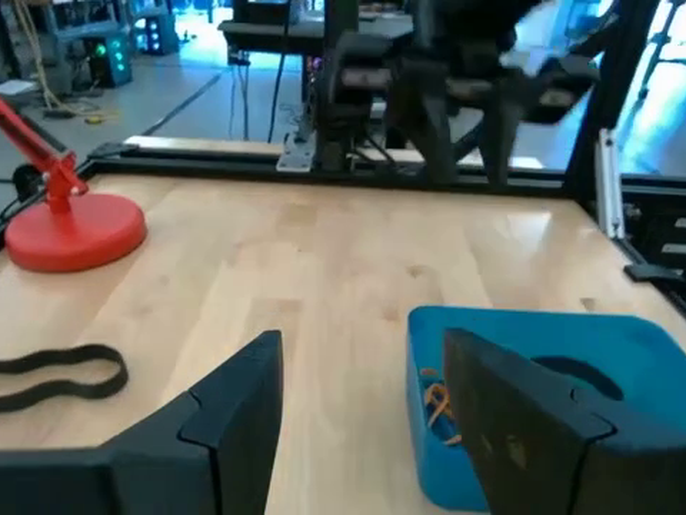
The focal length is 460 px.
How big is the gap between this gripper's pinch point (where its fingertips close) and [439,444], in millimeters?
170

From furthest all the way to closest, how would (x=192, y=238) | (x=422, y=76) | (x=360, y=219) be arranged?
(x=360, y=219)
(x=192, y=238)
(x=422, y=76)

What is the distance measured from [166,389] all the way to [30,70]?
188.28 inches

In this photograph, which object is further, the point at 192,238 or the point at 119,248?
the point at 192,238

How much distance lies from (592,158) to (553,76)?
39.4 centimetres

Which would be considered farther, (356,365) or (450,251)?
(450,251)

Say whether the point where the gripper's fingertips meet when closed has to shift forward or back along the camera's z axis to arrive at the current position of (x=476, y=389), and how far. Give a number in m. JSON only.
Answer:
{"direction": "back", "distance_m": 0.022}

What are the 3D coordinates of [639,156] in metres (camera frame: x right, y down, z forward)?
(2.040, -0.695, 3.295)

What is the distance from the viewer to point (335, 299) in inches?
17.92

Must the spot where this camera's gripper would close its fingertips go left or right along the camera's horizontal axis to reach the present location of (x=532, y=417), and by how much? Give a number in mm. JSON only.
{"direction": "right", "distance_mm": 24}

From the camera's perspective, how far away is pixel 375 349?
39.9cm

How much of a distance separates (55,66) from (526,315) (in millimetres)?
4784

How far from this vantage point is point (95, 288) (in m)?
0.442

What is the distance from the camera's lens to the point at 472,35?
12.82 inches

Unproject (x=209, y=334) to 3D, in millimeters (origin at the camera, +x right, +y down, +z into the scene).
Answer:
(-118, 67, 401)

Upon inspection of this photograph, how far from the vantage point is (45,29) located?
12.434 feet

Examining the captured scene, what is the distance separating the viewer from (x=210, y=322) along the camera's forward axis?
41.2 cm

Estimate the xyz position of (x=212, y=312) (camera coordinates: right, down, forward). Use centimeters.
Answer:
(-12.2, 5.1, 42.4)

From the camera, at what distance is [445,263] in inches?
20.78

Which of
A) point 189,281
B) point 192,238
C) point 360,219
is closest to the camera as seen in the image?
point 189,281

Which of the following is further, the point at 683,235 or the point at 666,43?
the point at 666,43

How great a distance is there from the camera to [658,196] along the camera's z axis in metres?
0.696

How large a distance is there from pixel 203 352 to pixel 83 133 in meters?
3.430

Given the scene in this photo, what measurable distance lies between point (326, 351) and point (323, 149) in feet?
1.258

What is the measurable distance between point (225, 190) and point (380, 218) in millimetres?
225

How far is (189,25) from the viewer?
17.009 feet

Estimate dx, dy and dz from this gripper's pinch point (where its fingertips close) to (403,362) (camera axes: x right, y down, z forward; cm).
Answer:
(4.6, 6.7, 27.9)
